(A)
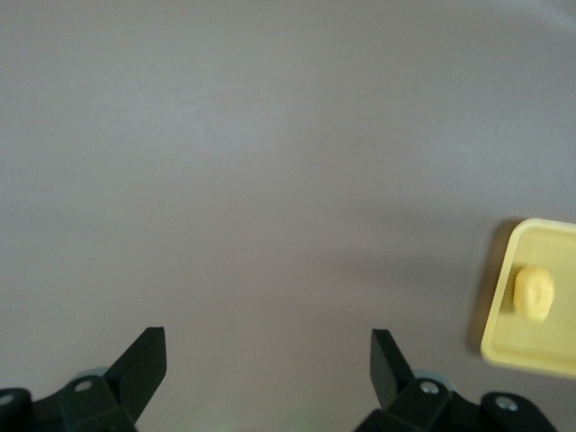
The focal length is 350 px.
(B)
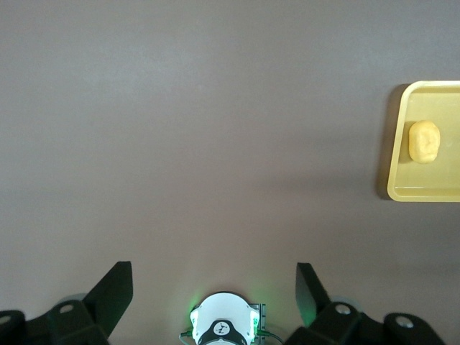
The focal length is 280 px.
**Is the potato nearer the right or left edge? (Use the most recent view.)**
Right

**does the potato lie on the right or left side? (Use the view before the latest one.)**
Right

